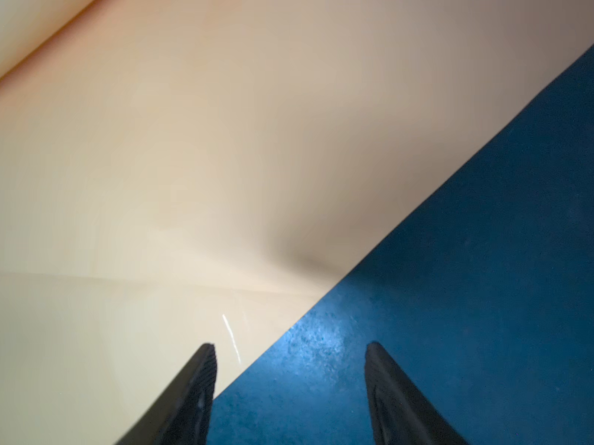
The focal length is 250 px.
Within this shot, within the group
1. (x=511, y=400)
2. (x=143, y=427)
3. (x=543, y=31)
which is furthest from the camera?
(x=511, y=400)

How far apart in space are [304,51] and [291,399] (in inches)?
7.30

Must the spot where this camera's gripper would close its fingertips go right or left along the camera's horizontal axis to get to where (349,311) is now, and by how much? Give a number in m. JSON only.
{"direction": "right", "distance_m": 0.036}

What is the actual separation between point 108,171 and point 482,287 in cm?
21.9

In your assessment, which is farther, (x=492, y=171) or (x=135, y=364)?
(x=135, y=364)

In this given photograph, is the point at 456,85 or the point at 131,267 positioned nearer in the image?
the point at 456,85

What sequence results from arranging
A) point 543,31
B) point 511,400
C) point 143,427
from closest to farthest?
point 143,427
point 543,31
point 511,400

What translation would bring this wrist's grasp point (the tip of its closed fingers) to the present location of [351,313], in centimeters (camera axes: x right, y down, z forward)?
(3.7, 0.0, 4.9)

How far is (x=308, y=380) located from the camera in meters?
0.151

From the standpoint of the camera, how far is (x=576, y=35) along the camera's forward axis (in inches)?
4.72

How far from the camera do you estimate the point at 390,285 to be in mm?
141

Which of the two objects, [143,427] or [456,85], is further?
[456,85]

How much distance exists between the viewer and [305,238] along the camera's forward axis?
0.462ft

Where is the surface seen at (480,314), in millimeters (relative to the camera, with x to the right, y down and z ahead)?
(97, 46, 140)

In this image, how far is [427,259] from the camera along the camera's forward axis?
138mm

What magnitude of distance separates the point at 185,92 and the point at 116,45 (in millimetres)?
48

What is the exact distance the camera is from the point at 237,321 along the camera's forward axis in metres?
0.150

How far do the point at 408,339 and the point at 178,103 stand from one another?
0.585 ft

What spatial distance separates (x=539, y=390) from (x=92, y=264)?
0.266 metres

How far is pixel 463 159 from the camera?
13.0 centimetres

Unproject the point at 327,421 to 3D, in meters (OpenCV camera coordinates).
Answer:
(0.017, 0.112, 0.154)

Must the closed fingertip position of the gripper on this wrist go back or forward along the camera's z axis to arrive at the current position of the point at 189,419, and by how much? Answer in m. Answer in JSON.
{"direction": "back", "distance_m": 0.023}

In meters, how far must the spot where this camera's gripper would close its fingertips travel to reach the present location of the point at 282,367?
0.065

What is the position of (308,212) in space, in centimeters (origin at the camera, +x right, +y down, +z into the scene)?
(0.6, -0.6, 13.9)

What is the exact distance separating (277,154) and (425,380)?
14.4 centimetres

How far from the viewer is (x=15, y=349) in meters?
0.165

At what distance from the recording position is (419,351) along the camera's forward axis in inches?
5.69
